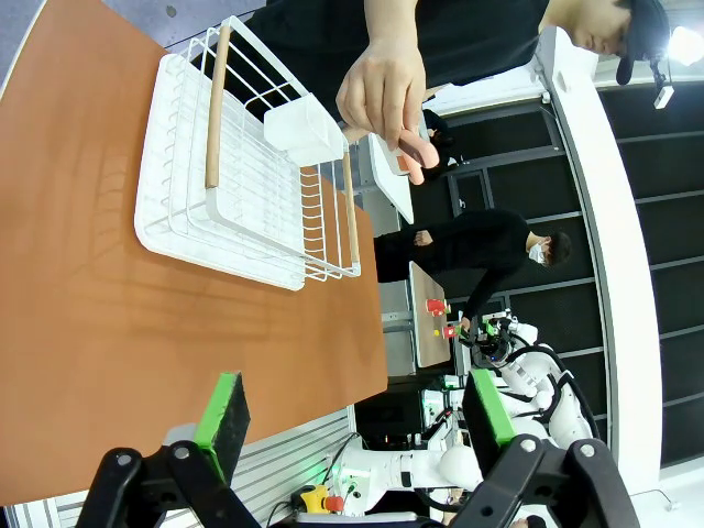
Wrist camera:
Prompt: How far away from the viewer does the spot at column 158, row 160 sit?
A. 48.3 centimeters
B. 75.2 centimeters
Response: A.

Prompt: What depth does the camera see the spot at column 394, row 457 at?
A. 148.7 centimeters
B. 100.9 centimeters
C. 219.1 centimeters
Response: B.

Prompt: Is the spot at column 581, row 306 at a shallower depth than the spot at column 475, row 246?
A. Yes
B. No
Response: B.

